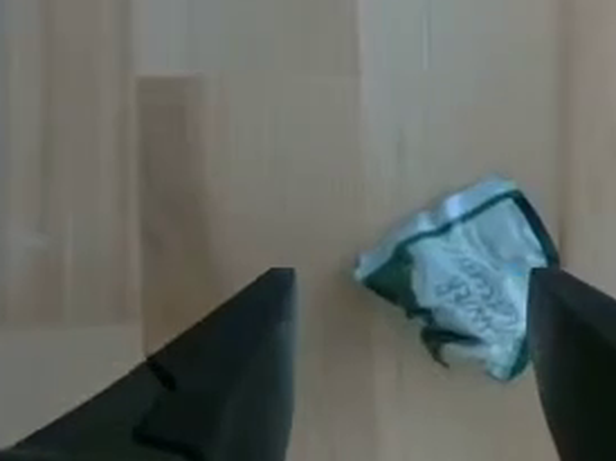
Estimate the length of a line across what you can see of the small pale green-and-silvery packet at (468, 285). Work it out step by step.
Actual size ~ 3.2 cm
Endpoints: (421, 334), (536, 216)
Size in the image = sqrt((536 - 421)**2 + (334 - 216)**2) = 165 px
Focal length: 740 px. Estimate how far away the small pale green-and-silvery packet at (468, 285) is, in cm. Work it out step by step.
Depth = focal length * actual size / size in the image = 740 * 3.2 / 165 = 14.4 cm
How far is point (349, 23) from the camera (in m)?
0.147
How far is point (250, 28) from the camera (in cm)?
14.5
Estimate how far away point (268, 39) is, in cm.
14.5
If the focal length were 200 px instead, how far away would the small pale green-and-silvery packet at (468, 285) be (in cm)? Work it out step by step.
Depth = focal length * actual size / size in the image = 200 * 3.2 / 165 = 3.9 cm
